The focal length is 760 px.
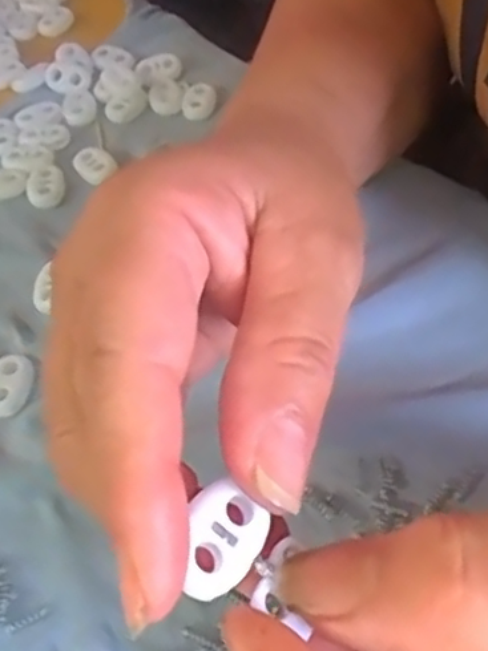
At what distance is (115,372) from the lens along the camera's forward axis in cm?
13.4

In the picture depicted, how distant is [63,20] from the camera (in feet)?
1.275

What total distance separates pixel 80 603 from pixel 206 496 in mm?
93

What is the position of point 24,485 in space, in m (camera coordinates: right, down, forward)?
(-0.066, 0.048, 0.234)

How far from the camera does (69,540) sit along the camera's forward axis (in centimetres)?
22.5

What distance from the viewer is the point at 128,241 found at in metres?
0.145

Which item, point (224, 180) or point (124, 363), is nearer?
point (124, 363)

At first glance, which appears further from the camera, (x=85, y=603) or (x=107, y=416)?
(x=85, y=603)

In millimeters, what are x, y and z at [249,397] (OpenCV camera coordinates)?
(1, 13, 144)

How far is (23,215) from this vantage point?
30.7 cm

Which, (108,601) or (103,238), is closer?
(103,238)

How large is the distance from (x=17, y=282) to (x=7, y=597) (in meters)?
0.117

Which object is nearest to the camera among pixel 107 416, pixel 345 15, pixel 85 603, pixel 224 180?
pixel 107 416

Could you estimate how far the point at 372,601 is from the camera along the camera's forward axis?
130 mm

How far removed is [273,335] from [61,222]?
18.0cm

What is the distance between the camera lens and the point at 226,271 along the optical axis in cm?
16.0

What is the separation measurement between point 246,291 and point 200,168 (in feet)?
0.092

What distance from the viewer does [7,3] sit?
0.399 meters

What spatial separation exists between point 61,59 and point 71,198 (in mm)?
89

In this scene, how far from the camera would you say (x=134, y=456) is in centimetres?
13.0

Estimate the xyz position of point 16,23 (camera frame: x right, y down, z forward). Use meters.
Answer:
(-0.120, -0.160, 0.391)

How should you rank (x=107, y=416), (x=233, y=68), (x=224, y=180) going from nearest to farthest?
(x=107, y=416)
(x=224, y=180)
(x=233, y=68)

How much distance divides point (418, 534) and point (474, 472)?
0.350ft
